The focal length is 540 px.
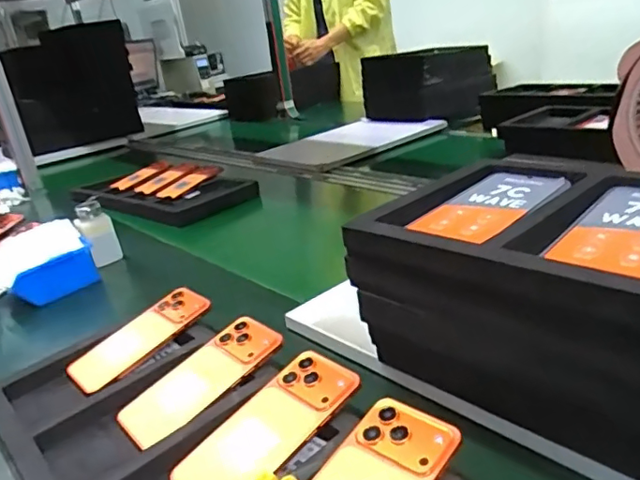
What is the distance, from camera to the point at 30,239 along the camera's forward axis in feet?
2.848

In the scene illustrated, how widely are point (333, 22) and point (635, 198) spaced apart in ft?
6.953

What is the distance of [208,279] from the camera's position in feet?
2.672

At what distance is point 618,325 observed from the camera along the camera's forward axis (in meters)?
0.306

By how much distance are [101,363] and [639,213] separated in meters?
0.553

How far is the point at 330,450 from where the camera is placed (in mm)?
418

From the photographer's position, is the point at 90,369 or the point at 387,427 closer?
the point at 387,427

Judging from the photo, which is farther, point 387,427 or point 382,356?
point 382,356

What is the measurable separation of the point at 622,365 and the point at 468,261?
10.7 centimetres

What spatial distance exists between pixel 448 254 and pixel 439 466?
14.7cm

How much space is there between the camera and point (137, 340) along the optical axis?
0.623 m

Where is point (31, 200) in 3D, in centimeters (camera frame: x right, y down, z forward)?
(-76.1, -10.5, 141.7)

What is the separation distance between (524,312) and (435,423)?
0.115 meters

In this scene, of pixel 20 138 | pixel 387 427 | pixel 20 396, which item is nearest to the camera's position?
pixel 387 427

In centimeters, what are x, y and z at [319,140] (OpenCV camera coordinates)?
(-0.3, -29.1, 156.8)

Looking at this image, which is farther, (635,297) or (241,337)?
(241,337)

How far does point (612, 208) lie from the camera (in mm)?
422

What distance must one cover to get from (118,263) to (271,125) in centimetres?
121.0

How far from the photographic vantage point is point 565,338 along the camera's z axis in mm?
335

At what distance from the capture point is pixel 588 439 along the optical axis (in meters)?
0.366

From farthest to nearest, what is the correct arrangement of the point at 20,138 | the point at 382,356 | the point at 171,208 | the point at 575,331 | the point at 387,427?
the point at 20,138, the point at 171,208, the point at 382,356, the point at 387,427, the point at 575,331

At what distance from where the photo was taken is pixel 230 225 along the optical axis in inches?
44.60

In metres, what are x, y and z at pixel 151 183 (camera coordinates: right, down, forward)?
(-0.417, -0.140, 1.328)
